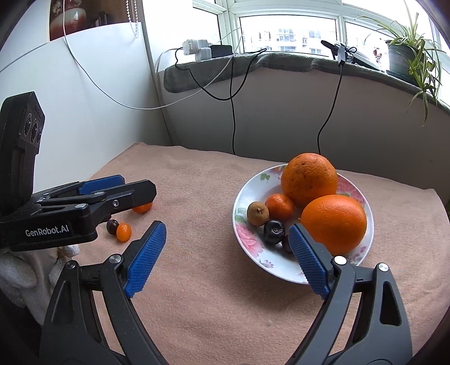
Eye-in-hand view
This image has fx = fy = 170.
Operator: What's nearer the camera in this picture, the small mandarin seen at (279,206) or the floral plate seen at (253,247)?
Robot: floral plate
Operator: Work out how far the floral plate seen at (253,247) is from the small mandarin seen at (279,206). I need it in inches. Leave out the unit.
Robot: 2.2
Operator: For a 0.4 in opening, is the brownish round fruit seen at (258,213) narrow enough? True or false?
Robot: false
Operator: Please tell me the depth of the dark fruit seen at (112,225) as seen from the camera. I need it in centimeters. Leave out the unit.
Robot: 21.6
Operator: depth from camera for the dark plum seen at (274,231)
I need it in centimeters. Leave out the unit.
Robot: 17.0
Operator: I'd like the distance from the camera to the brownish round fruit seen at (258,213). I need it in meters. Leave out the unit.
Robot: 0.181
